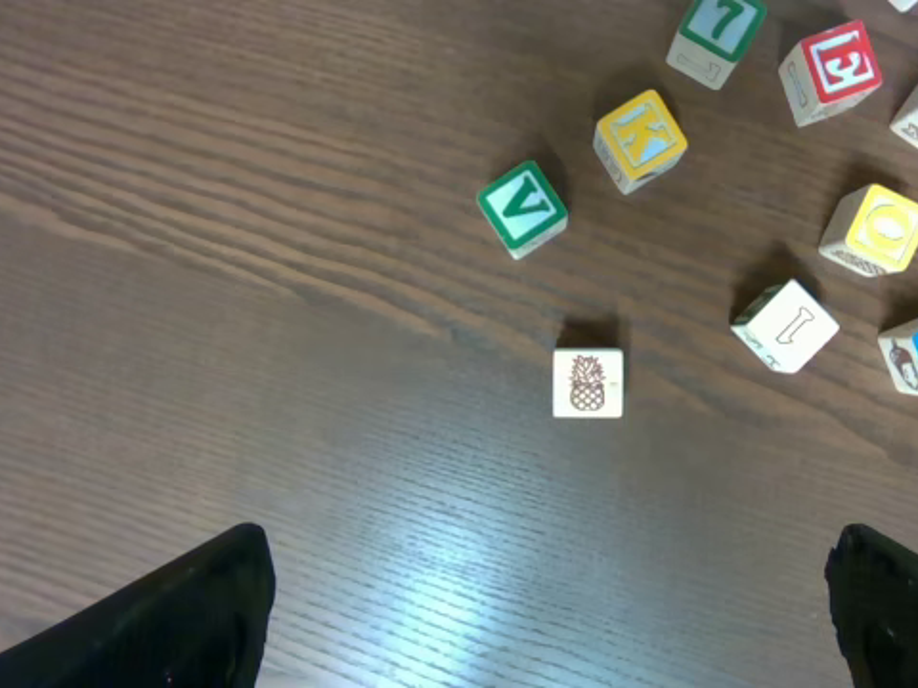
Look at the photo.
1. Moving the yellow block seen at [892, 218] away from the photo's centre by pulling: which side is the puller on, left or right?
Right
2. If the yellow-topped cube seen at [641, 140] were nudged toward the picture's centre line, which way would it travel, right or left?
Left
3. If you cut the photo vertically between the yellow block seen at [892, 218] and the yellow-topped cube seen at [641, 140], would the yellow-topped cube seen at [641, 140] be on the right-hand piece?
No
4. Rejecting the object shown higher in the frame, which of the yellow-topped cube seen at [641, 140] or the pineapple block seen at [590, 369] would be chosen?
The pineapple block
